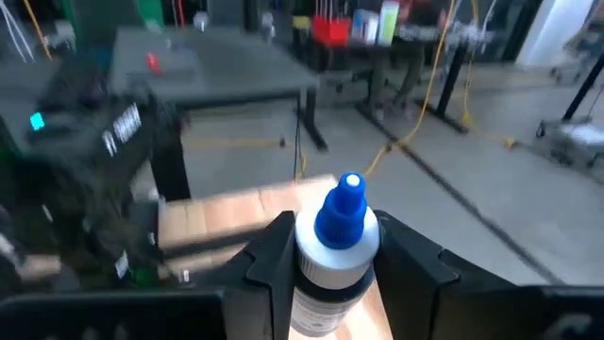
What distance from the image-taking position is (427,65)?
351.2 centimetres

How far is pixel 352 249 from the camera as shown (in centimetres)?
9.0

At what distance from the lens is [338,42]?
241.2 centimetres

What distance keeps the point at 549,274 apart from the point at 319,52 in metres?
2.15

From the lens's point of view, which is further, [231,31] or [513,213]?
[513,213]

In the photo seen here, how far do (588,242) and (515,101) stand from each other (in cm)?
222.8

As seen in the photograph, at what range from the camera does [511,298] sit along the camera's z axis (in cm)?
4.1

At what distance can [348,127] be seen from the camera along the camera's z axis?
281.3cm

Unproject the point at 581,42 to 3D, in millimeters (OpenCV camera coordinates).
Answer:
(3286, -1548, 3616)

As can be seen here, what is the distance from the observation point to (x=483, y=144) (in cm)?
267.8

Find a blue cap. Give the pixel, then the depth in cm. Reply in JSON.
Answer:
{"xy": [342, 219], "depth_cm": 8.3}

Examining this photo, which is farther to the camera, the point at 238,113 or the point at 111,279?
the point at 238,113

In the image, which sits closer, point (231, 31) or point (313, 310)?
point (313, 310)

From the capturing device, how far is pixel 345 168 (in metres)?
2.26

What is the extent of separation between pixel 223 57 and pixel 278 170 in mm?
1269

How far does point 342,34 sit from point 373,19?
0.841ft

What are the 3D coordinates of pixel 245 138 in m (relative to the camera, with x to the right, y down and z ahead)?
(-0.508, -0.274, 2.533)

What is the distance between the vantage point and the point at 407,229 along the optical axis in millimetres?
87
